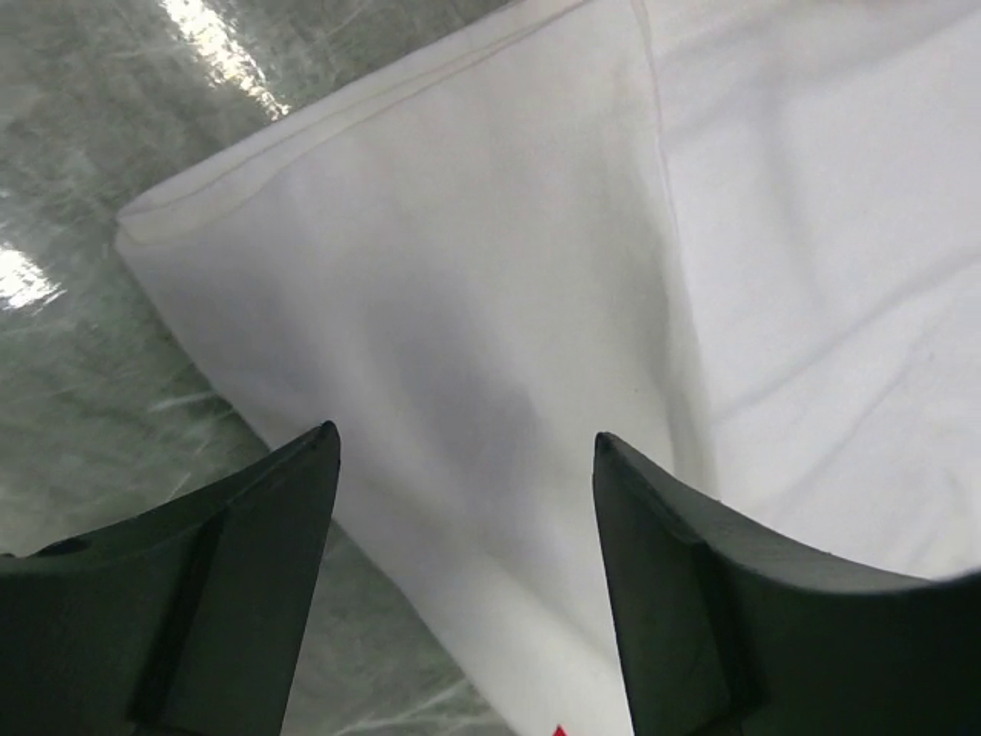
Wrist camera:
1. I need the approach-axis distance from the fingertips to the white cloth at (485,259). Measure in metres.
~0.049 m
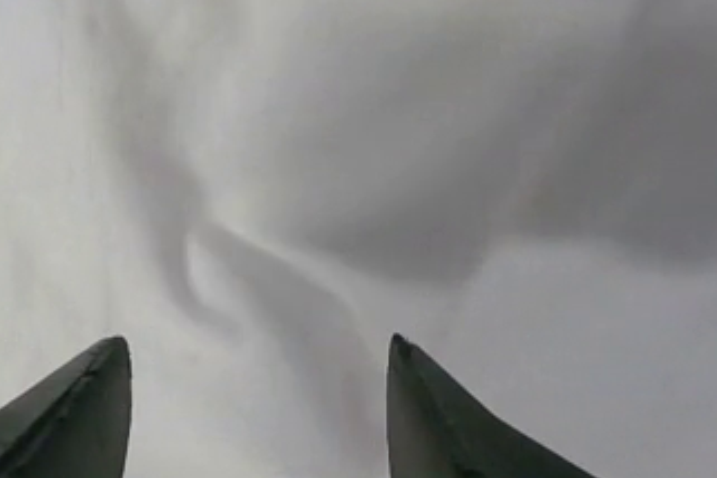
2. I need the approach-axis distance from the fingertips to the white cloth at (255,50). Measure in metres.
~0.062 m
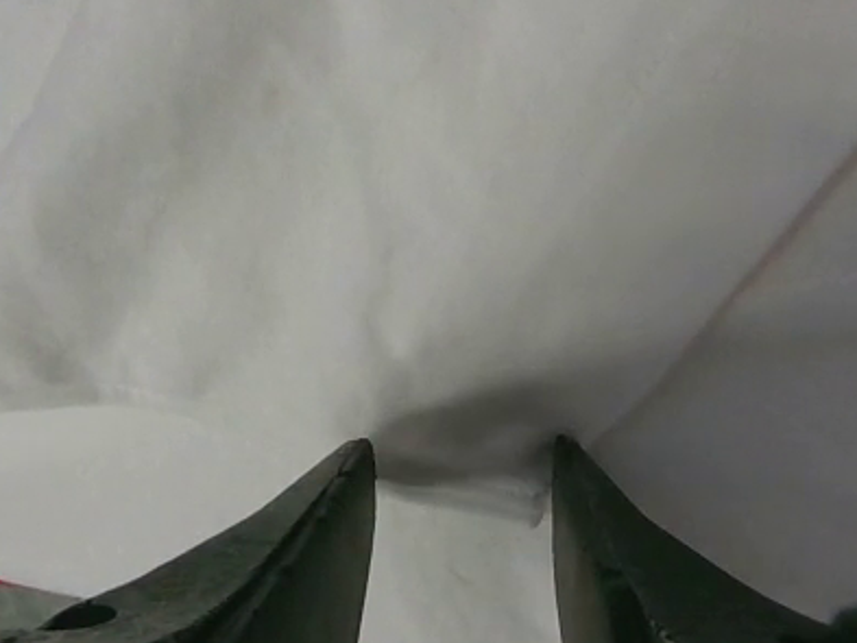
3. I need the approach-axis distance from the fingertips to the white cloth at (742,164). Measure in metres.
~0.012 m
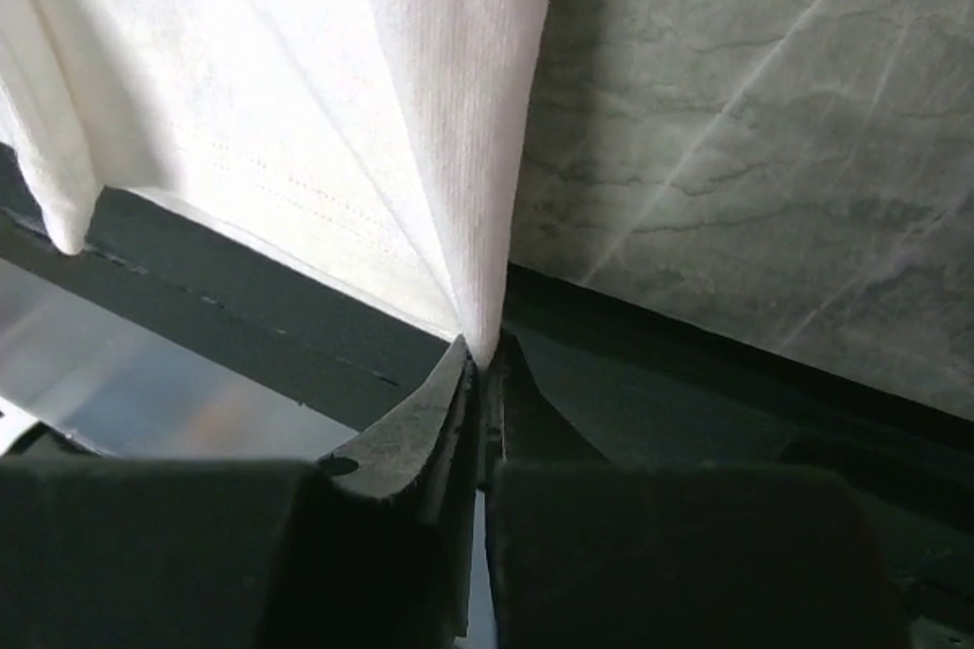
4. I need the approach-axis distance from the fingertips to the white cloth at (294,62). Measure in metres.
~0.031 m
